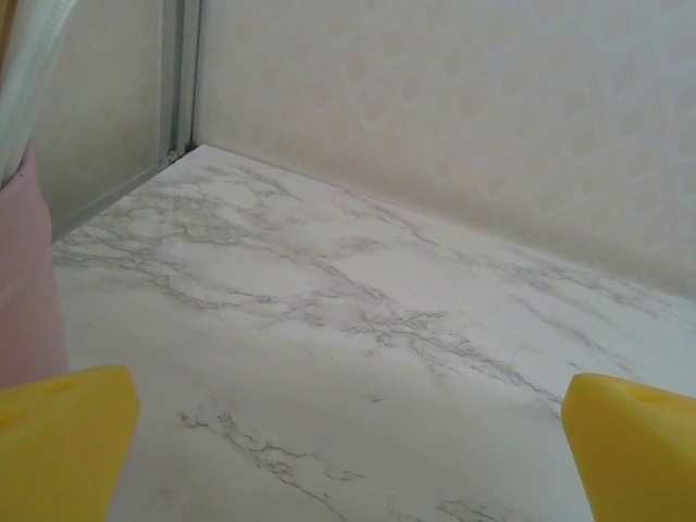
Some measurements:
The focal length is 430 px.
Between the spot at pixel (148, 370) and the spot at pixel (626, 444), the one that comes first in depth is the spot at pixel (626, 444).
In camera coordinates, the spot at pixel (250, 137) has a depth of 52 centimeters.
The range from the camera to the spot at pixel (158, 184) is 40 centimeters.
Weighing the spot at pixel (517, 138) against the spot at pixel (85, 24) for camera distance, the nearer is the spot at pixel (85, 24).
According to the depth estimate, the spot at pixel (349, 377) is 27 centimeters from the camera.
